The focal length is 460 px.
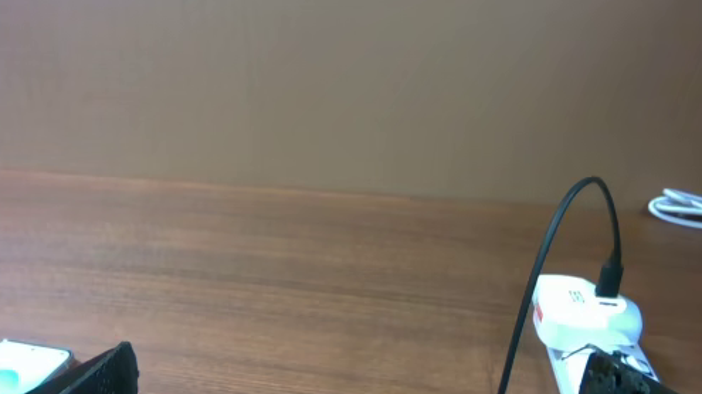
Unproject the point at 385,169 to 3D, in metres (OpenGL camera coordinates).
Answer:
(0.047, 0.038, -0.638)

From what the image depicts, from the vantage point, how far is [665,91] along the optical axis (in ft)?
1.81

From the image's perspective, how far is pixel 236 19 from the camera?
0.58 meters

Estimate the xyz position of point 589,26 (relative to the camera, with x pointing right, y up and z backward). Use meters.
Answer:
(0.280, 0.201, -0.534)

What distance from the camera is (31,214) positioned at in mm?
579

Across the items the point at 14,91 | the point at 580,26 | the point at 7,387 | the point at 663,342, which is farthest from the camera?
the point at 14,91

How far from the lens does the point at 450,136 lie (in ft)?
2.00

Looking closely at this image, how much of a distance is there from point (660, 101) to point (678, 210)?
144 millimetres

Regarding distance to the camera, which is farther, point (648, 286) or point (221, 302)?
point (648, 286)

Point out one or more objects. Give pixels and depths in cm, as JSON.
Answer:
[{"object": "socket", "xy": [577, 315], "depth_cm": 32.4}]

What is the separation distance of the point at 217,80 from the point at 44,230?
27.8 cm

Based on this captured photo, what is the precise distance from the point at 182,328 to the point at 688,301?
1.535 ft

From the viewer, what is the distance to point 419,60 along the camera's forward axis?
57.5 cm

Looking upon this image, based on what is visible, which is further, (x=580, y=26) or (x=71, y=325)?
(x=580, y=26)

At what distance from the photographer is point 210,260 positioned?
488 millimetres

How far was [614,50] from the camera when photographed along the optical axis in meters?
0.54

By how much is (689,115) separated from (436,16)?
339 mm

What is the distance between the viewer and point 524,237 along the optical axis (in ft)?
1.78
